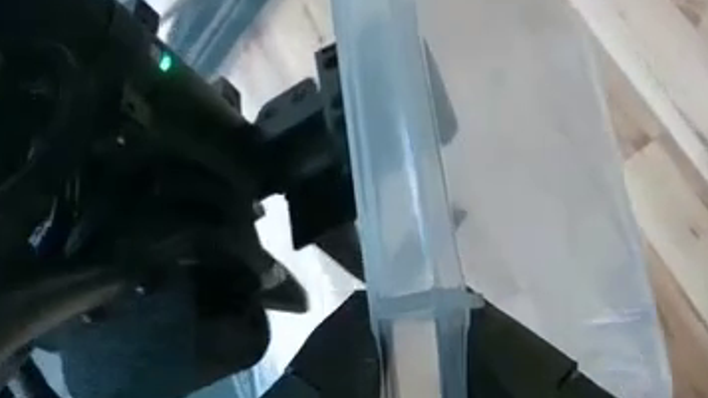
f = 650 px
**Question:** how far away is pixel (x=474, y=309) from the camera in this shot
Give it in cm.
**Answer:** 9.4 cm.

**Question:** How far away from the viewer does pixel (x=374, y=329) sit in cm?
**Answer:** 9.1 cm.

**Question:** camera to pixel (x=657, y=98) distance pls
Give it in cm.
**Answer:** 37.8 cm.

